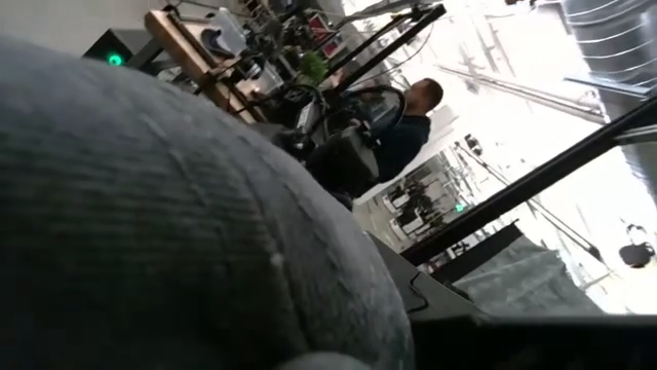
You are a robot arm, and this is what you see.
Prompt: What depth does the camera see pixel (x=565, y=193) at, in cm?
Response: From where the picture was taken, pixel (x=565, y=193) is about 331.1 cm away.

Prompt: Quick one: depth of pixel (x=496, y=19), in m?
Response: The camera is separated from pixel (x=496, y=19) by 3.444 m.

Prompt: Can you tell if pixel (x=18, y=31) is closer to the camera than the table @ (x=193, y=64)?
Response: No

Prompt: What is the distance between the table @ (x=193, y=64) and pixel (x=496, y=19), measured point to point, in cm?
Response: The 3D distance between the table @ (x=193, y=64) and pixel (x=496, y=19) comes to 324.3 cm.

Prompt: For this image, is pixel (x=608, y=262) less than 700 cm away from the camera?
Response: Yes

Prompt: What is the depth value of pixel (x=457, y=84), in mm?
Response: The camera sees pixel (x=457, y=84) at a depth of 4366 mm.

